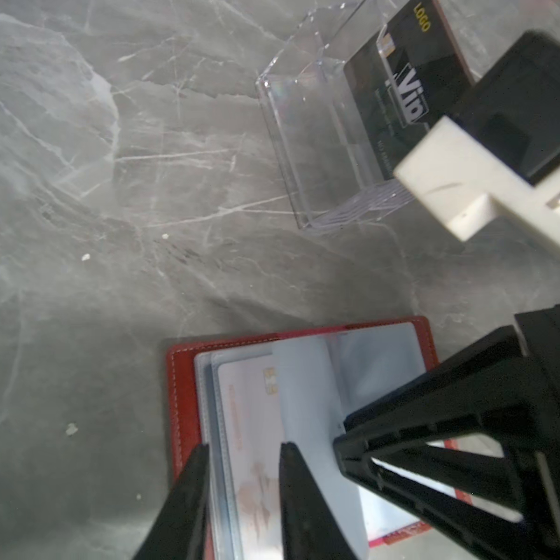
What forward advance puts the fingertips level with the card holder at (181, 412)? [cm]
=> 4.7 cm
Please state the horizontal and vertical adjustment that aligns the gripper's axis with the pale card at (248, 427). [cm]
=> right 0.1 cm / down 4.1 cm
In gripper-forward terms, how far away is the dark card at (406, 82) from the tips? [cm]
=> 14.5 cm
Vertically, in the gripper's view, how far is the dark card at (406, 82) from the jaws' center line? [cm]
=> up 10.3 cm
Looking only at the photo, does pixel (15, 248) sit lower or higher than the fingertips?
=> higher
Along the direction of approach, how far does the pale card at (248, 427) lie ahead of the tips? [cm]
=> 4.6 cm
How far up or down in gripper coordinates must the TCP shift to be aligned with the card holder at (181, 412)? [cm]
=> down 3.2 cm
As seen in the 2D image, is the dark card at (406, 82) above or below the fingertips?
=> above
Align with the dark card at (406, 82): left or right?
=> right
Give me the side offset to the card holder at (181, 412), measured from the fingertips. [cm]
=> left 3.1 cm
